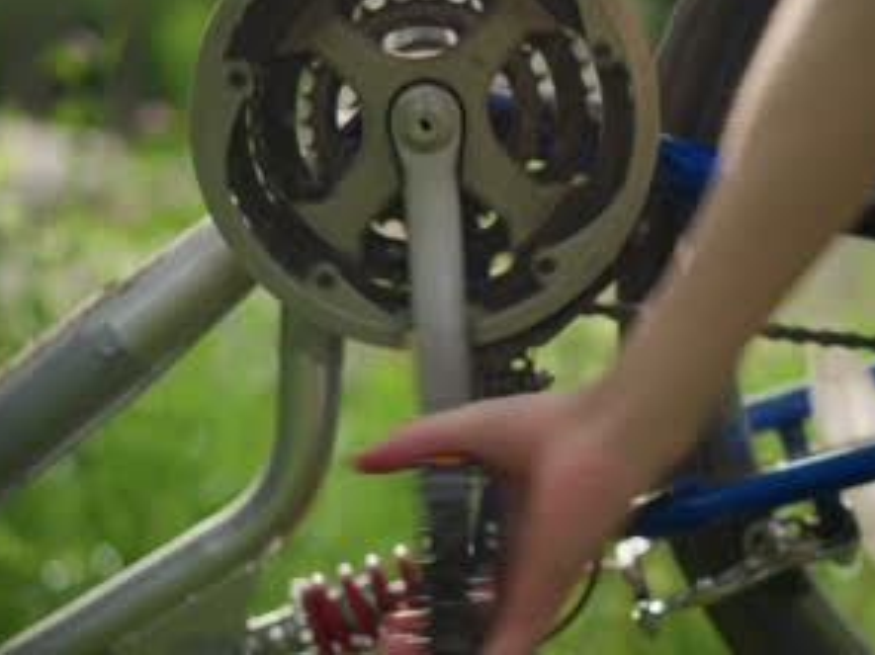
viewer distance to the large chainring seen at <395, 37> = 105.7 cm
